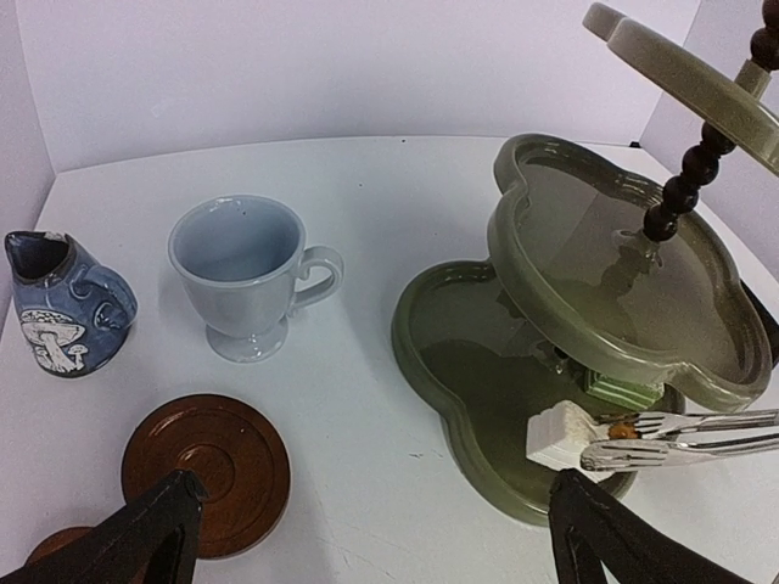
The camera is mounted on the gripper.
- The dark blue cup sits on which side of the fingers, left or right?
- left
- How much further along its pointing direction must the tool tip go to reach the level of the dark blue cup? A rough figure will do.
- about 6 in
